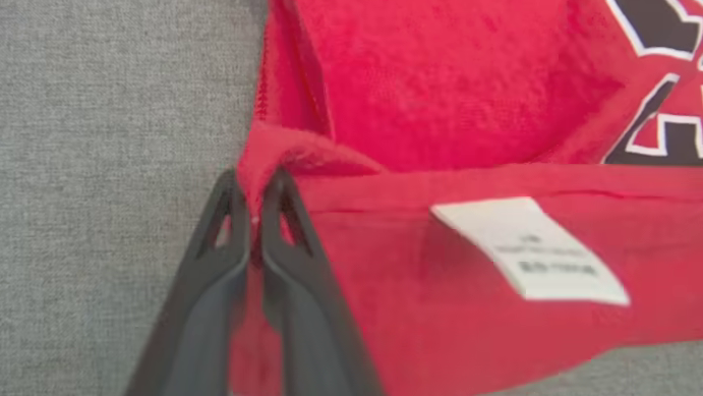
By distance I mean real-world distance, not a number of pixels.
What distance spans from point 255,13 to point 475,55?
83 millimetres

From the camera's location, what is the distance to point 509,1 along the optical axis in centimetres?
20.4

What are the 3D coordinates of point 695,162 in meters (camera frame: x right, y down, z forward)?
(0.126, -0.014, 0.215)

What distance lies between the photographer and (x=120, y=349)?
153 millimetres

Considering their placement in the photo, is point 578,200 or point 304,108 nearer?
point 578,200

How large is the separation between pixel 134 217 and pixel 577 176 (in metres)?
0.13

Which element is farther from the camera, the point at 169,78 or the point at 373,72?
the point at 373,72

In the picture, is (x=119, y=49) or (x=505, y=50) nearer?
(x=119, y=49)

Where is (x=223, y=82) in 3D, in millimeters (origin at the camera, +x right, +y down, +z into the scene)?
(-44, -40, 168)

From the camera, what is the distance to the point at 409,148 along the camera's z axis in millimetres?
185

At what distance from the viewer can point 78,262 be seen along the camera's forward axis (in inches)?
5.89

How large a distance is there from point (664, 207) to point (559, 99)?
0.05 metres

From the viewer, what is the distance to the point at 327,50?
179 mm

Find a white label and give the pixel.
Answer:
(529, 250)

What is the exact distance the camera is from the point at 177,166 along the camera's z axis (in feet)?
0.53

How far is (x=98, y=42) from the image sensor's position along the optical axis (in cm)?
15.6

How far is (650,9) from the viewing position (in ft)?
0.65

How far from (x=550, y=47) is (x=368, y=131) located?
0.08 m
